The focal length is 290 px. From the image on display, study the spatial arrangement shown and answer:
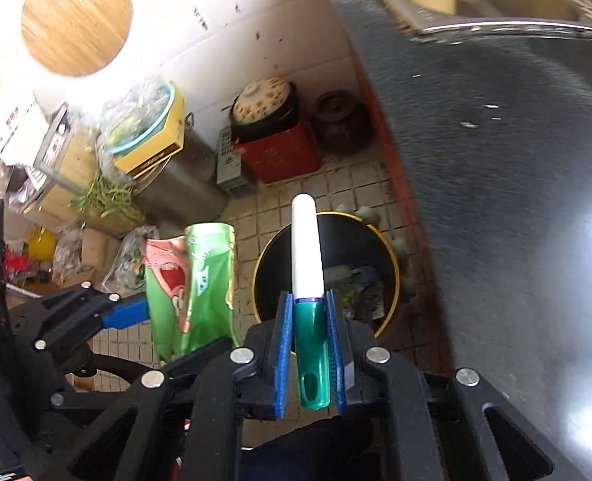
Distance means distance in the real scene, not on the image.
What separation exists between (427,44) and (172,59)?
3.190 ft

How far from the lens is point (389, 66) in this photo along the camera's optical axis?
215mm

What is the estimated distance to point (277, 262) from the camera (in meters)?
0.543

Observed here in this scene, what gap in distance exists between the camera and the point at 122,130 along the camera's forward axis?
2.504ft

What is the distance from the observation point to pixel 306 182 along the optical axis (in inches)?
44.80

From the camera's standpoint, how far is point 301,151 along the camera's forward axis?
3.313ft

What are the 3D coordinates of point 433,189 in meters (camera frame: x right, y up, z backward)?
(0.088, 0.032, -0.169)

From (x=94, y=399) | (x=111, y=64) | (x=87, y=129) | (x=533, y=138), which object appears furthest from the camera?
(x=87, y=129)

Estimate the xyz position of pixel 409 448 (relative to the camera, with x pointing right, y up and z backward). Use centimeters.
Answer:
(2.2, -4.2, -4.4)

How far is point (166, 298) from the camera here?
0.164 meters

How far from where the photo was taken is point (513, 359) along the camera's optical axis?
119mm

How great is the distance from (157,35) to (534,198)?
109.1 centimetres

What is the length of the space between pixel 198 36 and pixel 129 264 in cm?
88.3

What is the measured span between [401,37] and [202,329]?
305mm

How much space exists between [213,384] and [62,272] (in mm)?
1736

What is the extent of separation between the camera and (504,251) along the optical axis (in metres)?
0.140

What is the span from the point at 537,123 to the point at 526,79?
2.10 inches

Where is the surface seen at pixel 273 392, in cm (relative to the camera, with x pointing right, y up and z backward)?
(-0.6, -4.0, -6.9)

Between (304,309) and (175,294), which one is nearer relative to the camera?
(304,309)

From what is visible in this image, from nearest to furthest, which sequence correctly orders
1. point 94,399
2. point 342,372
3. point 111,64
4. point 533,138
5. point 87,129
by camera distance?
point 342,372 < point 94,399 < point 533,138 < point 111,64 < point 87,129

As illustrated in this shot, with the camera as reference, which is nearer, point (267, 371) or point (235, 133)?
point (267, 371)

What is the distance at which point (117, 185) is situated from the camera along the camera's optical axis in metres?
0.859
